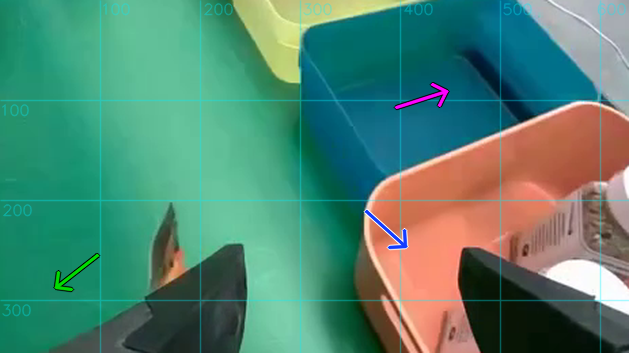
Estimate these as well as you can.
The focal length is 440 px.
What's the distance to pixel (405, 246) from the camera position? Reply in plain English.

Pixel (405, 246) is at a depth of 292 mm.

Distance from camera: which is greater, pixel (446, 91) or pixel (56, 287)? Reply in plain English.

Of pixel (446, 91) and pixel (56, 287), the more distant from the viewpoint is pixel (446, 91).

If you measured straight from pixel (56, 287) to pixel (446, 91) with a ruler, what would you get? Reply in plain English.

A straight line from pixel (56, 287) to pixel (446, 91) would be 318 mm long.

